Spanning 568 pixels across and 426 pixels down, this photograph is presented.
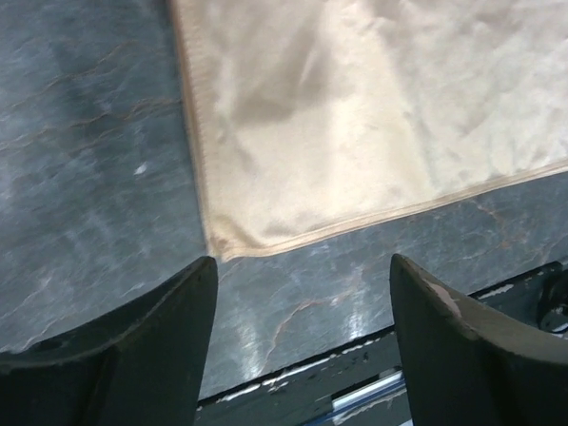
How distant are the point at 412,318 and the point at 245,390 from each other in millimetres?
204

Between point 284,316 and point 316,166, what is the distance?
10.4cm

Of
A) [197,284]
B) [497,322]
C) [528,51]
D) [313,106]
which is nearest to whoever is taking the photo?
[497,322]

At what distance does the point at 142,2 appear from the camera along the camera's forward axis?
18.1cm

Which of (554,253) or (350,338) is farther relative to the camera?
(554,253)

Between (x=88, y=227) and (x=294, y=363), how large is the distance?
0.17m

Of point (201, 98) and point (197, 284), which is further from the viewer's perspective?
point (201, 98)

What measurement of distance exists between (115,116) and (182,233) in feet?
0.23

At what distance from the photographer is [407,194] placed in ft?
0.94

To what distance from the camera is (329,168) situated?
25.1 centimetres

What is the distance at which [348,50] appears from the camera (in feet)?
0.75

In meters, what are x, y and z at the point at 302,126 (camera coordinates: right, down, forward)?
(0.011, -0.049, 0.233)

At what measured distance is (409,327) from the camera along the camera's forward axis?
121 mm

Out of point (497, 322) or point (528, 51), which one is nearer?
point (497, 322)

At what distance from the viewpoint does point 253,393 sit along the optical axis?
290 mm

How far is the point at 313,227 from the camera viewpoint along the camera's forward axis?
0.856 ft

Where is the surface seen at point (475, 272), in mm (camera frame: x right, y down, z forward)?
(169, 53, 353)

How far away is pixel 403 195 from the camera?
284 mm

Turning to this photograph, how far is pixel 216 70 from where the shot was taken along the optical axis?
203 millimetres

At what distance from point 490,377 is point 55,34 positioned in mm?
194

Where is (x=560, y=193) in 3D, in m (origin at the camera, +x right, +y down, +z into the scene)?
(0.259, -0.018, 0.367)

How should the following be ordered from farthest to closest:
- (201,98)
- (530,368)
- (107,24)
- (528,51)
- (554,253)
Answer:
(554,253) > (528,51) > (201,98) > (107,24) > (530,368)

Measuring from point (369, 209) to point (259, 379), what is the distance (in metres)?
0.14
